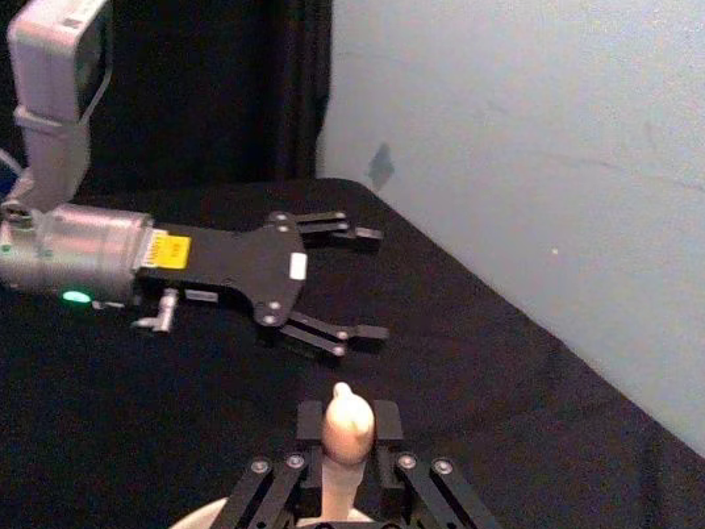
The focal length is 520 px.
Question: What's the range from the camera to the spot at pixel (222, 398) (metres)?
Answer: About 0.394 m

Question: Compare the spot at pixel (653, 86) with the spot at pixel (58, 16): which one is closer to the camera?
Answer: The spot at pixel (58, 16)

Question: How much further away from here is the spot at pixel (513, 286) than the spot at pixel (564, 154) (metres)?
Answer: About 0.083 m

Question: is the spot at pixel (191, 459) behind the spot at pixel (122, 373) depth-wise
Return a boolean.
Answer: False

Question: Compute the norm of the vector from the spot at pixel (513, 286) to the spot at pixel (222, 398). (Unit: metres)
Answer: About 0.322 m

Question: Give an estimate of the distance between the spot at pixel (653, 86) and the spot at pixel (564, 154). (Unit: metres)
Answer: About 0.093 m

